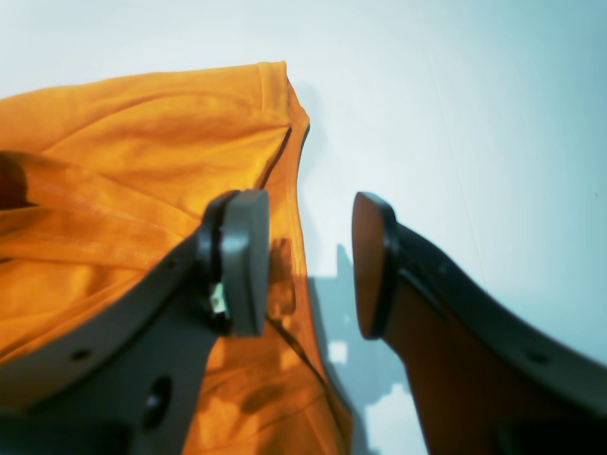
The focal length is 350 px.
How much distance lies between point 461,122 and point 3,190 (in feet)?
1.091

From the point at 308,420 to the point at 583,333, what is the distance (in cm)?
27.9

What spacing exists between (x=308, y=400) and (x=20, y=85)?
250mm

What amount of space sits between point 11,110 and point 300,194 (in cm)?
16.6

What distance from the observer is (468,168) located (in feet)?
1.004

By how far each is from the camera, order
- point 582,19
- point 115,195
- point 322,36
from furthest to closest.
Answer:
point 582,19 > point 322,36 > point 115,195

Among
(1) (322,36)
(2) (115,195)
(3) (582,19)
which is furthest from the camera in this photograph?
(3) (582,19)

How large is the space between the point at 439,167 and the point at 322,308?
0.159 m

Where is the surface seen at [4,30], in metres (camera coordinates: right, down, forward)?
(-0.175, -0.116, 0.201)

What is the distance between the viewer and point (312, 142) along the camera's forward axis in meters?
0.257

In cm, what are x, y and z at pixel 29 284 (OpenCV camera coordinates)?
(-14.2, 3.0, 17.9)

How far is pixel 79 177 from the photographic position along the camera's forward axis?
0.586ft

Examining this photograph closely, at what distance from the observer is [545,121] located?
356 millimetres

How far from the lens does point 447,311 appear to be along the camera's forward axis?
2.64 inches

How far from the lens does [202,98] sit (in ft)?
0.644

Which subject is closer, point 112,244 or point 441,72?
point 112,244

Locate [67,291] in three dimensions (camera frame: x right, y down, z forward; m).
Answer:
(-0.126, 0.034, 0.185)

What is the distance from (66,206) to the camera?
17.9cm

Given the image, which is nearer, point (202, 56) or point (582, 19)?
point (202, 56)

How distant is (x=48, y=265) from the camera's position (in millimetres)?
184

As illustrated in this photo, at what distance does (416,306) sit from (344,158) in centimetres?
19.9

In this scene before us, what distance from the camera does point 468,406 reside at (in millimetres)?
64

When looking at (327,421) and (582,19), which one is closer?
(327,421)
